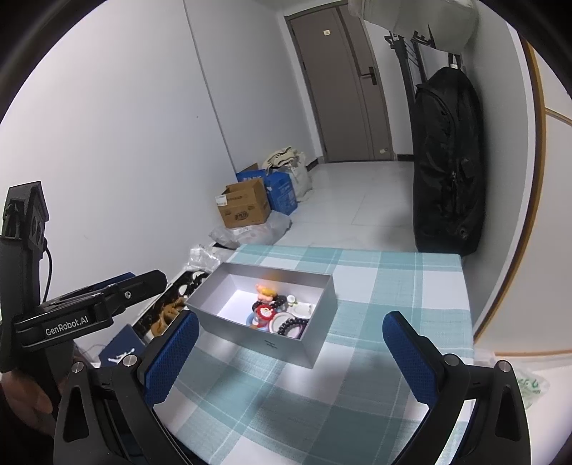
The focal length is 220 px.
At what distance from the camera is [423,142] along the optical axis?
0.345 meters

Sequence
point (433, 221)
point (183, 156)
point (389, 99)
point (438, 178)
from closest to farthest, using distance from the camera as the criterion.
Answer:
1. point (438, 178)
2. point (433, 221)
3. point (183, 156)
4. point (389, 99)

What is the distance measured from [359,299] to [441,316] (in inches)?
4.70

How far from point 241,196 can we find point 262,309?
1.010 metres

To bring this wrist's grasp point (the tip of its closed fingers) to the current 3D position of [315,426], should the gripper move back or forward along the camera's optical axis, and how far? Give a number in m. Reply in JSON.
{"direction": "forward", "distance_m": 0.033}

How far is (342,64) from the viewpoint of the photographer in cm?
168.3

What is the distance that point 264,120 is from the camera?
5.308 feet

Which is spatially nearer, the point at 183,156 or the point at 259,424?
the point at 259,424

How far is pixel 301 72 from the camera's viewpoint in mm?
1889

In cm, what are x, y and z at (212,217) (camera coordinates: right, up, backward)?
(-48.9, 18.9, -129.3)

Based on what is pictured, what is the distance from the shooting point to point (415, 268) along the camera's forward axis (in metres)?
0.303

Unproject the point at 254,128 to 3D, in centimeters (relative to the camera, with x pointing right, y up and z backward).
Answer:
(-29.0, 93.5, -152.7)

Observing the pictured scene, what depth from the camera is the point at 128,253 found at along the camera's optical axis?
2.786 ft

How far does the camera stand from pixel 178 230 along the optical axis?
1.094m

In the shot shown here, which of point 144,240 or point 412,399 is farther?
point 144,240

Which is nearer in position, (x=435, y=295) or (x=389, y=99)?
(x=435, y=295)

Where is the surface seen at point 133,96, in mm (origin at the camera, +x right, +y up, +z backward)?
(-795, 759, -685)

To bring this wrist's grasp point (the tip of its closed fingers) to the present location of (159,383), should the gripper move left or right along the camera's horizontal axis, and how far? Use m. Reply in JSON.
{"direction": "left", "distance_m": 0.049}

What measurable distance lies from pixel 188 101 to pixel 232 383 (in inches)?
54.30

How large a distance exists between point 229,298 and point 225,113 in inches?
54.50

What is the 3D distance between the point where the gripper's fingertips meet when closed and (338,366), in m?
0.139

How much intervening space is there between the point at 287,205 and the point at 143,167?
964 mm

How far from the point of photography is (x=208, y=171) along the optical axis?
1214mm

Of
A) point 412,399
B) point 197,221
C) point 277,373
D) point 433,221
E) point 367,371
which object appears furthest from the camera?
point 197,221

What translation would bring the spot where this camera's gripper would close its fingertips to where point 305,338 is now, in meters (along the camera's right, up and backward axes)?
(0.012, -0.049, -0.069)

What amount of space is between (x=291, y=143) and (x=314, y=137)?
1.747ft

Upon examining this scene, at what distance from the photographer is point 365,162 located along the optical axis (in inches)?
87.71
